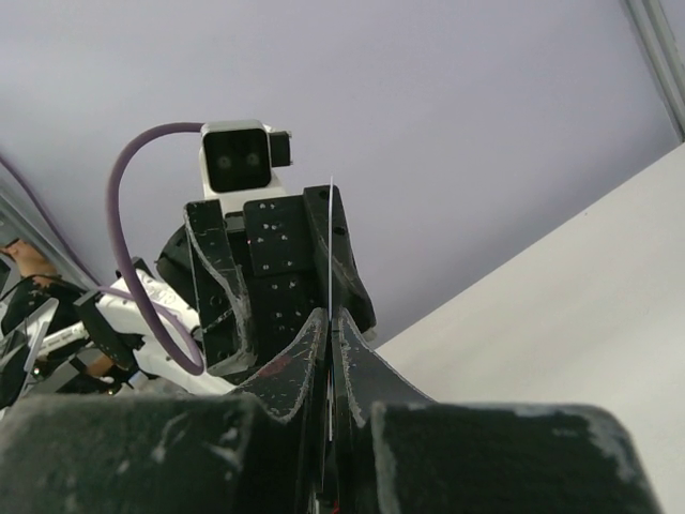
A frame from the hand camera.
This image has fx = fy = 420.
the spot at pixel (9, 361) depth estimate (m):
0.623
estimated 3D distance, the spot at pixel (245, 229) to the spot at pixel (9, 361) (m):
0.601
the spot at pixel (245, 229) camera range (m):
0.254
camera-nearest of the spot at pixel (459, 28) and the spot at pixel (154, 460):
spot at pixel (154, 460)
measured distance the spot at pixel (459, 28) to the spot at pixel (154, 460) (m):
0.780
